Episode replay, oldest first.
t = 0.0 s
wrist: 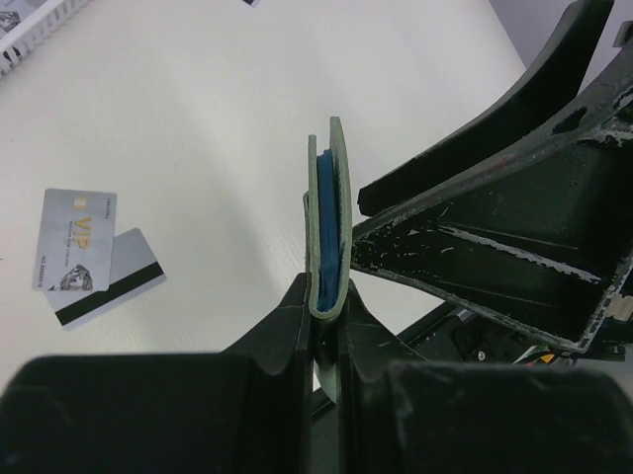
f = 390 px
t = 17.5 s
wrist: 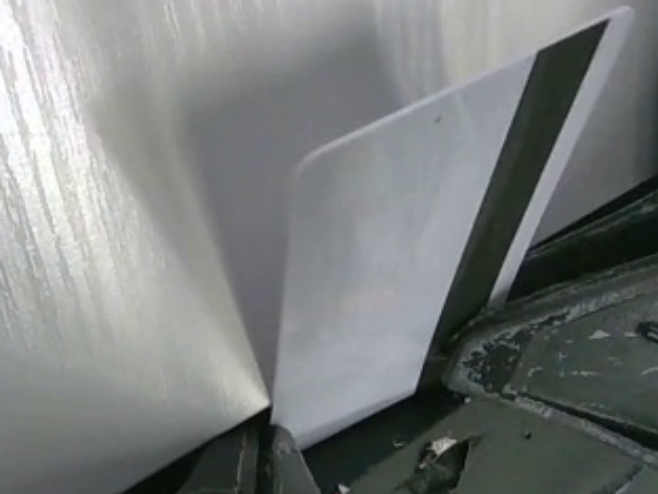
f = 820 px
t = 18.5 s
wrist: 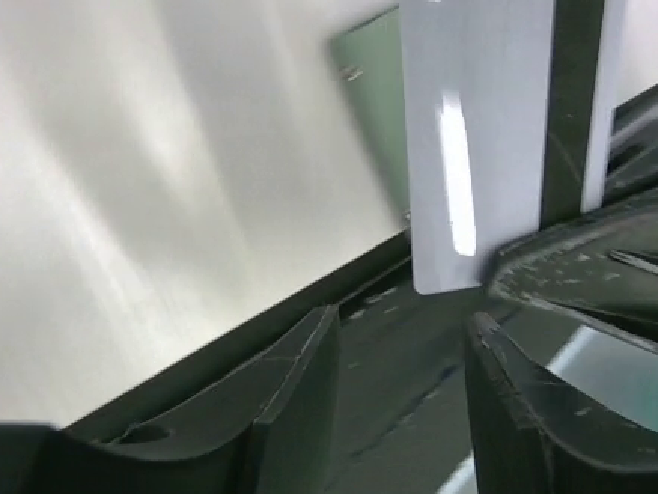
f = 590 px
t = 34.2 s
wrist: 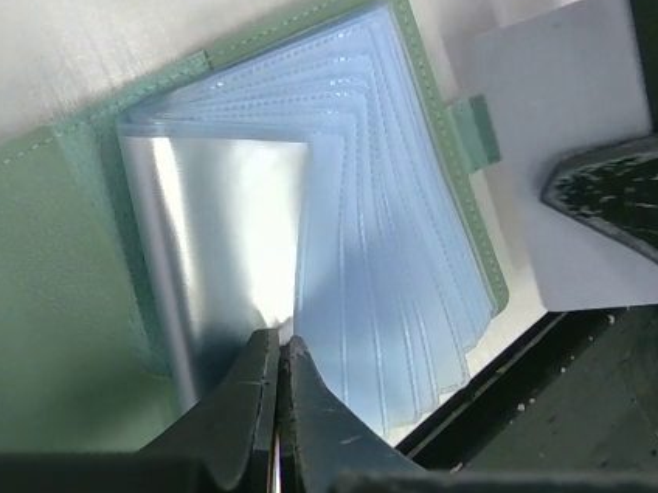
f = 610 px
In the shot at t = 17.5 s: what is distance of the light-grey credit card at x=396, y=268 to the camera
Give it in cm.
14.2
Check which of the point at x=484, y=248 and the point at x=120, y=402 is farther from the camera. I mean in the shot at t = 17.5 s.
point at x=484, y=248
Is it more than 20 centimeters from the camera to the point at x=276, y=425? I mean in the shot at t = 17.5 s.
nope
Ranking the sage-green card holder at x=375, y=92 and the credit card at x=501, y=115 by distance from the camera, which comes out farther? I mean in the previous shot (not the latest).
sage-green card holder
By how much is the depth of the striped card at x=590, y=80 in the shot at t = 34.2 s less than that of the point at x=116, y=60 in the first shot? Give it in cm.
20.7
